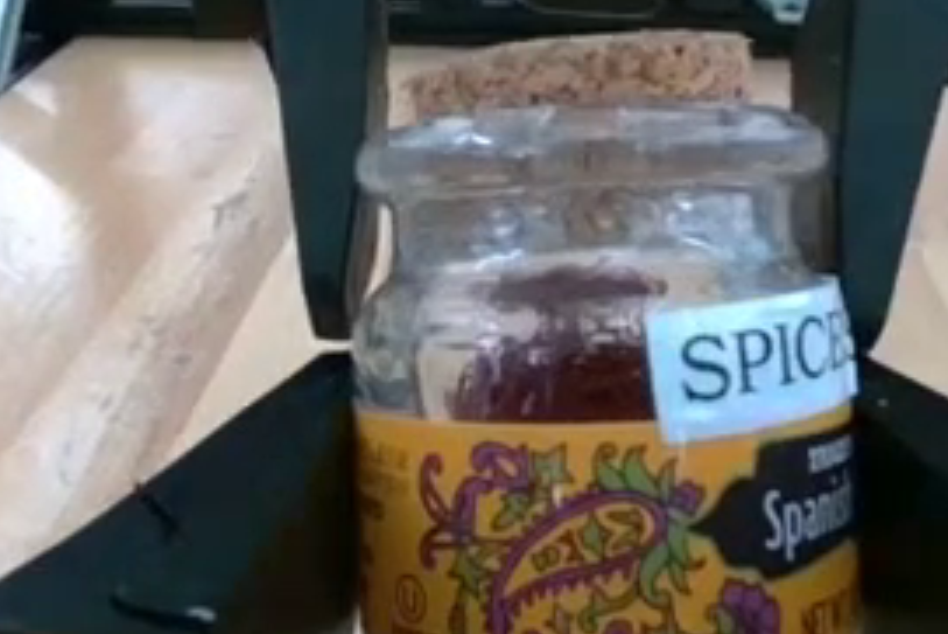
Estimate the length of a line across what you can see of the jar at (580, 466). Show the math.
Actual size ≈ 3.8 cm
Edges: (357, 473), (847, 459)
Apparent size = sqrt((847 - 357)^2 + (473 - 459)^2) = 490 px
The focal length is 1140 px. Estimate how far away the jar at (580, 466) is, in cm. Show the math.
Depth = focal length * actual size / apparent size = 1140 * 3.8 / 490 = 8.8 cm
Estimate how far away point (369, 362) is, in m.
0.09
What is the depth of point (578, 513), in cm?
8.0
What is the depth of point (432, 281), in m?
0.09
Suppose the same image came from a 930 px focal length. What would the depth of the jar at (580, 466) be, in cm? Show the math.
Depth = focal length * actual size / apparent size = 930 * 3.8 / 490 = 7.2 cm
